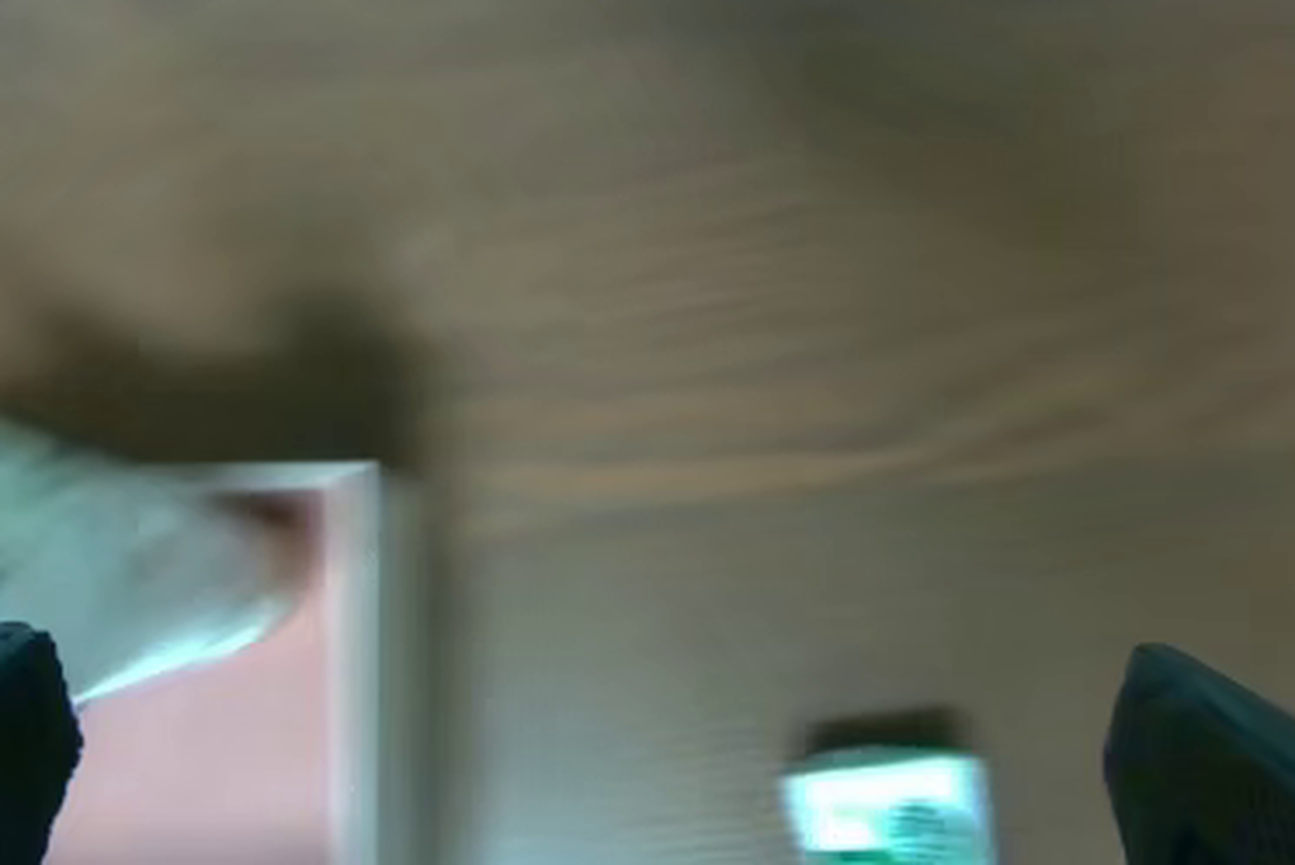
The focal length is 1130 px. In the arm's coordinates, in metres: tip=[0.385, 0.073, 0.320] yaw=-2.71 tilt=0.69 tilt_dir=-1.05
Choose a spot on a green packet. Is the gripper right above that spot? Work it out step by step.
Green packet: at (887, 807)
Spot straight below the gripper: (645, 638)
Error right in the picture ≈ 0.080 m
Error up in the picture ≈ -0.053 m
Picture right, in the arm's axes = (cos(yaw), sin(yaw)) = (cos(-2.71), sin(-2.71)) = (-0.908, -0.418)
Picture up, in the arm's axes = (-sin(yaw), cos(yaw)) = (0.418, -0.908)
Move = error right · picture right + error up · picture up = 0.080 · (-0.908, -0.418) + (-0.053) · (0.418, -0.908) = (-0.095, 0.015) m
New position = tip + move = (0.385, 0.073) + (-0.095, 0.015) = (0.290, 0.088) m
Length of the move = √((-0.095)² + 0.015²) = 0.096 m
Lined up (within 0.02 m)? 0.096 ≥ 0.02, so no
